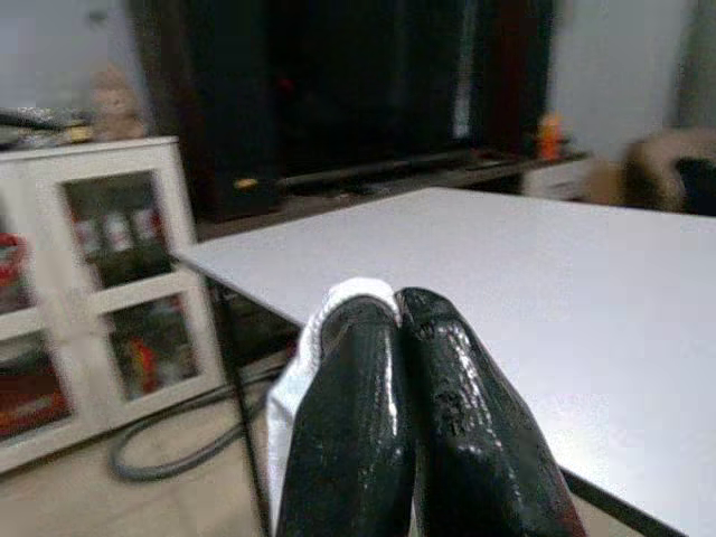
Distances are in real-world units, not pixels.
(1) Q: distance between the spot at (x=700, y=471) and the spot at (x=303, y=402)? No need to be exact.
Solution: About 303 mm, straight-line.
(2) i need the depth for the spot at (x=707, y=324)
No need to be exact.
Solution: It's 414 mm away.
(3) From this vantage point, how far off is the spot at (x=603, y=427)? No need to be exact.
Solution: Somewhere near 302 mm.
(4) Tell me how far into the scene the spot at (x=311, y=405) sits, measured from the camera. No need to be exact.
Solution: Maybe 67 mm.
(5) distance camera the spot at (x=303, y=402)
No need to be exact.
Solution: Around 70 mm.
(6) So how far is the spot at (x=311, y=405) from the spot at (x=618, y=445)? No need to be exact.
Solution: Around 295 mm.
